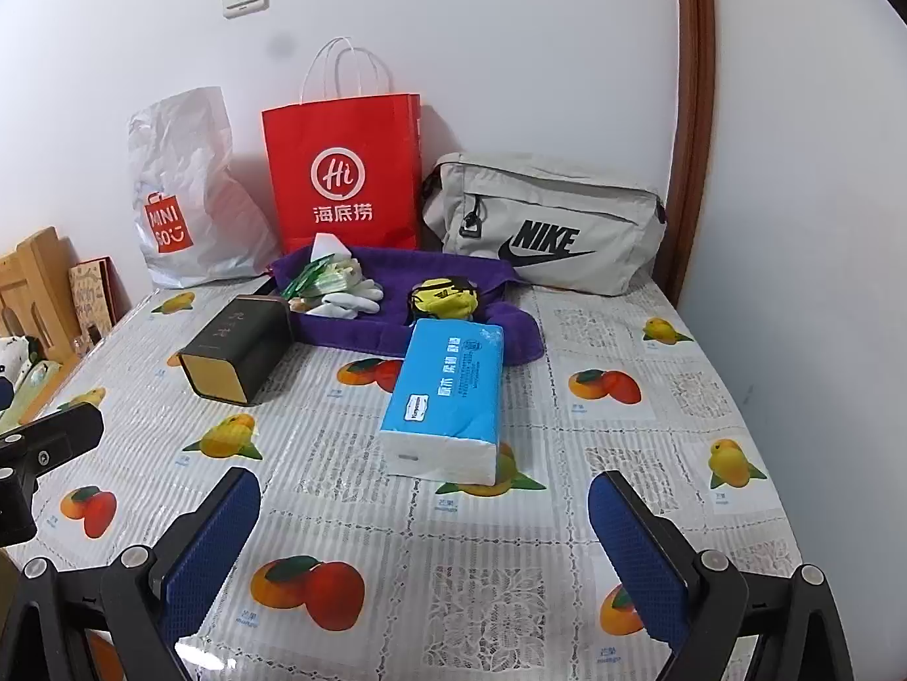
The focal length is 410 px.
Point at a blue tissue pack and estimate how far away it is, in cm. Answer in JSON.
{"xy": [448, 398], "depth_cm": 31.3}
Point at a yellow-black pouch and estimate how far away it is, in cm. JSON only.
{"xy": [446, 299], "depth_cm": 44.5}
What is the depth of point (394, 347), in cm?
44.8
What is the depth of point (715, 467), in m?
0.302
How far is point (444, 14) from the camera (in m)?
0.488
